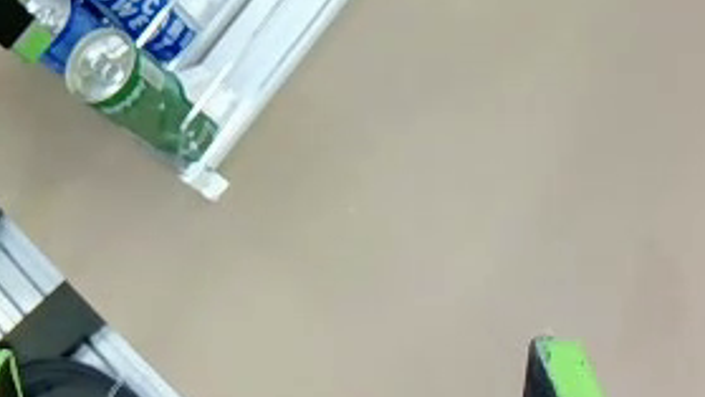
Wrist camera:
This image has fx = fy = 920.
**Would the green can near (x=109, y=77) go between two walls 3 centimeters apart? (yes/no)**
No

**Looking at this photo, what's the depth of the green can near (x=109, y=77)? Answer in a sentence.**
The green can near (x=109, y=77) has a depth from the camera of 58.2 centimeters.

